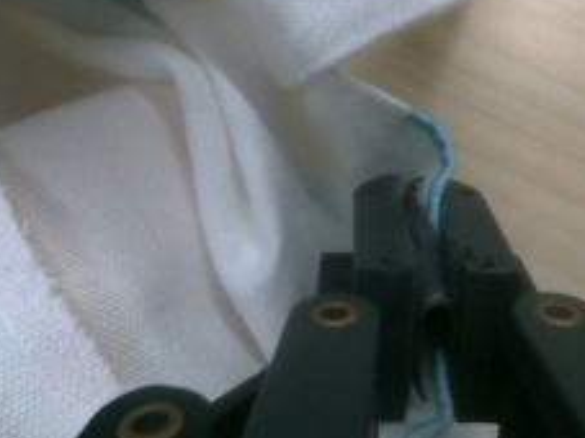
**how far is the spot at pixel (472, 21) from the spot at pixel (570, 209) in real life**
64 mm

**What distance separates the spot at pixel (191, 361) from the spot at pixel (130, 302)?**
17 mm

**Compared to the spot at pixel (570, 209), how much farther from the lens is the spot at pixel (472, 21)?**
25 mm

